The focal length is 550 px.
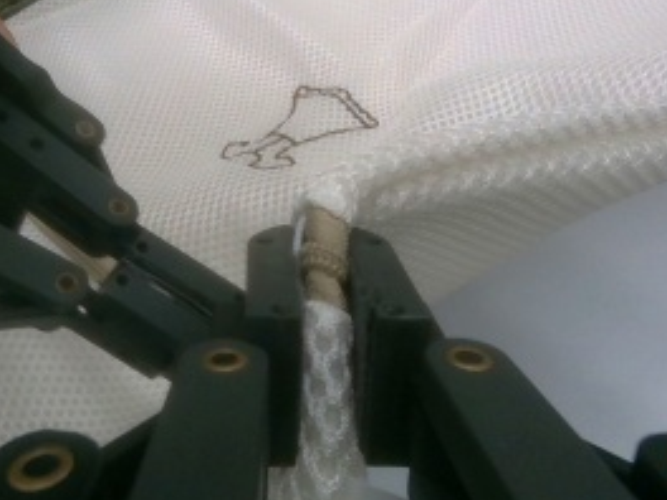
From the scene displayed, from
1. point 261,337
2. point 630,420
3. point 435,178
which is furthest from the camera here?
point 630,420

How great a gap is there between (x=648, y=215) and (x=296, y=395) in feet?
0.782

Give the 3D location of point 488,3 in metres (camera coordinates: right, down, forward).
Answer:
(0.090, -0.146, 0.333)

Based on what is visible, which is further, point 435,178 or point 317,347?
point 435,178

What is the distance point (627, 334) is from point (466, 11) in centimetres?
20.0

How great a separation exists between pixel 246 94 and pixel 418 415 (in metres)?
0.229

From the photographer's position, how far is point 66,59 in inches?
11.22

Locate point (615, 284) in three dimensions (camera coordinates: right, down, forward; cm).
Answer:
(11.6, 1.4, 24.6)

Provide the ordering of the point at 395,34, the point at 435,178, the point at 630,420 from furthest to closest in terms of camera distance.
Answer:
the point at 395,34 > the point at 630,420 > the point at 435,178

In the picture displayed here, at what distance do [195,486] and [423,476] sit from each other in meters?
0.035

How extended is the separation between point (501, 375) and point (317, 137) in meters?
0.204

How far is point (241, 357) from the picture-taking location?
0.233ft

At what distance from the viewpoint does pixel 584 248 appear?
25.4 cm

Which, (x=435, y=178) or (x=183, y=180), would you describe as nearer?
(x=435, y=178)

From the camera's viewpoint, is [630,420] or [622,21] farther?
[622,21]

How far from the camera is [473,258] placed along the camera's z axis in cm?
20.1

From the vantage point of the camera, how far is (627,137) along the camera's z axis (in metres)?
0.169

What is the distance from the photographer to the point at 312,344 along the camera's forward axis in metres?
0.086

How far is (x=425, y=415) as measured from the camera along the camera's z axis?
0.074m

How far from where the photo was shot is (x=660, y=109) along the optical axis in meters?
0.171

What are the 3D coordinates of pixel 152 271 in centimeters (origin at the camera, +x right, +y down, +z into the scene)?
(-5.3, 0.6, 15.6)

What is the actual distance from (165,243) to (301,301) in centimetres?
9.2

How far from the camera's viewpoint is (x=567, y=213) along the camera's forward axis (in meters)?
0.188
